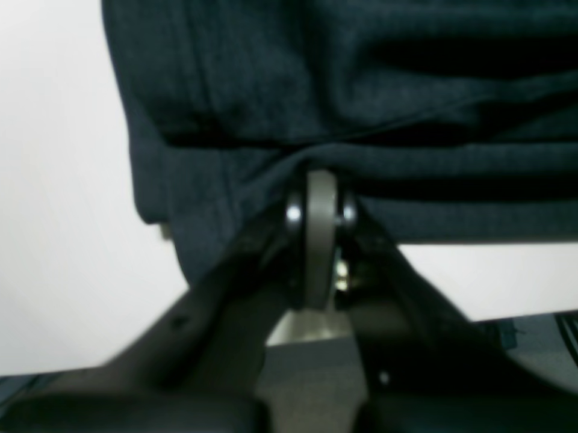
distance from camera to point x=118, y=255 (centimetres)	14.1
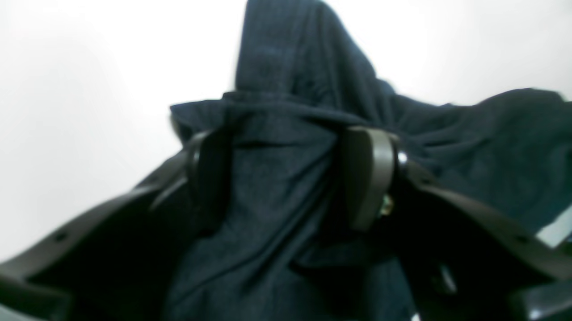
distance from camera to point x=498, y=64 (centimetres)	18.2
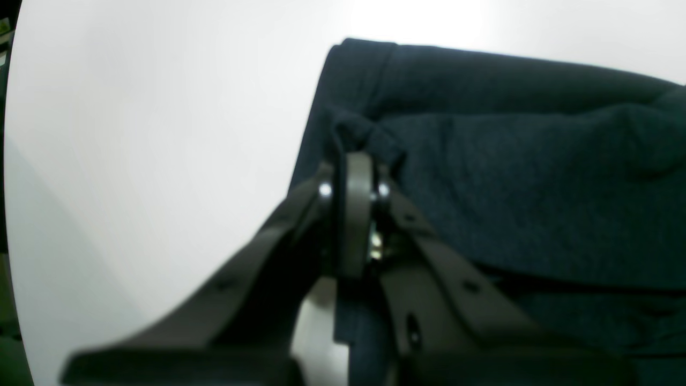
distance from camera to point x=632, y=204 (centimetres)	11.4
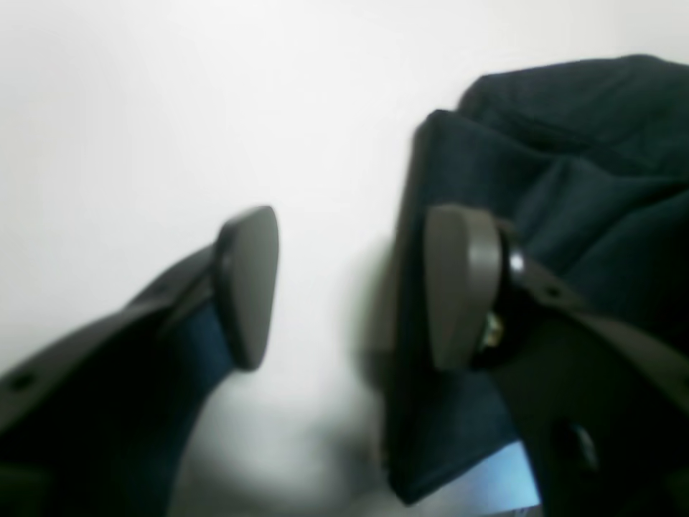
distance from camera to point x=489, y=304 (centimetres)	8.2
